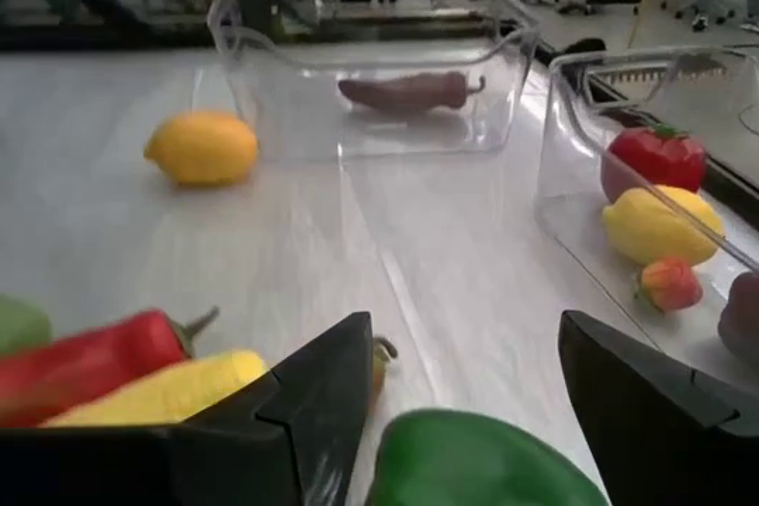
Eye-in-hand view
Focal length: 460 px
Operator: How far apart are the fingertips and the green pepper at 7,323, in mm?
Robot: 242 millimeters
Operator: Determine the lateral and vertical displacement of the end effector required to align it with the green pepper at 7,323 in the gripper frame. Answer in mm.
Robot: 213 millimeters left, then 54 millimeters down
